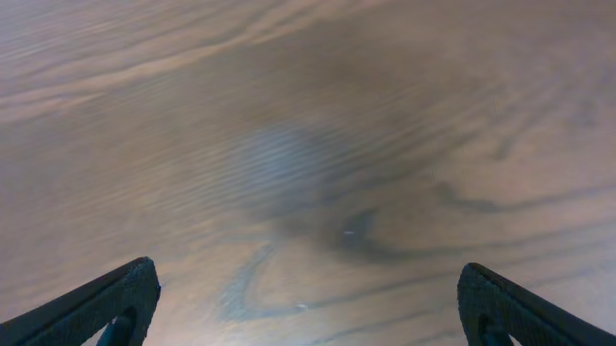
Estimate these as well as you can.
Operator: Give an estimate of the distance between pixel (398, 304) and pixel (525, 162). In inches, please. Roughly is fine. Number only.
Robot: 5
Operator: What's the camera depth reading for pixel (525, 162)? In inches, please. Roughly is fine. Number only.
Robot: 9
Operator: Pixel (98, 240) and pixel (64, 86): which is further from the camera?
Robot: pixel (64, 86)
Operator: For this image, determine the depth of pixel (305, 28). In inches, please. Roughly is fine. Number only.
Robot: 11
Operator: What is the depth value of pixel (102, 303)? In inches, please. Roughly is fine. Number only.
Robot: 3
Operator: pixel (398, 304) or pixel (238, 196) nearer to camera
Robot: pixel (398, 304)
